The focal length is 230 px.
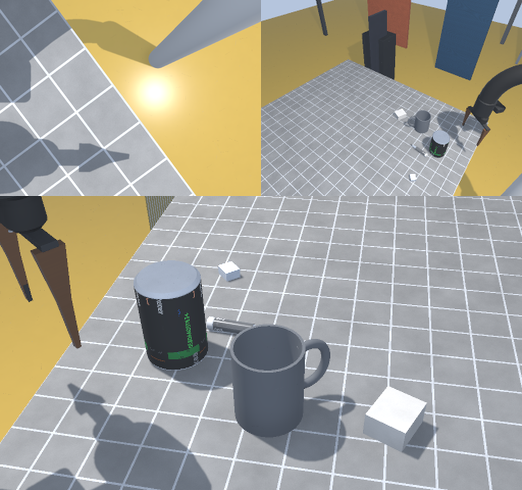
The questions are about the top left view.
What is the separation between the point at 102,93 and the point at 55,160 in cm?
8.9

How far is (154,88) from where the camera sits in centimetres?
108.8

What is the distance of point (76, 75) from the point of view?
0.237 m

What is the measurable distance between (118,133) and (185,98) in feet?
2.954

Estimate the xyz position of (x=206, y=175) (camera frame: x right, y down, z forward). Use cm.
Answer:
(36.5, 37.2, 112.2)

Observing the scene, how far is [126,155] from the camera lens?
24.4 cm

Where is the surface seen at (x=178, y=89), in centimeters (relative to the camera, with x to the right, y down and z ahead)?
(22.8, -4.0, 109.6)

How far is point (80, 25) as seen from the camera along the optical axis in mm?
1052

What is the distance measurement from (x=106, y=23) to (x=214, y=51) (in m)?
0.526

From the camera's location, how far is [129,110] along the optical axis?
24.3cm

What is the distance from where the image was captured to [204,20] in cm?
42.8

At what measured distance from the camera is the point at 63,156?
0.240m

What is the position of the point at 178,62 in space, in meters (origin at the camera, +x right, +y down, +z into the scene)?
(0.227, -0.169, 1.091)

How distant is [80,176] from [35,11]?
7.20 inches

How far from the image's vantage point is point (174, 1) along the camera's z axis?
107.9 cm

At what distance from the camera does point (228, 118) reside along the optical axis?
44.05 inches

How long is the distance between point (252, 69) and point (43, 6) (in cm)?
111.1

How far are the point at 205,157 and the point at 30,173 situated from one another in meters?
1.018
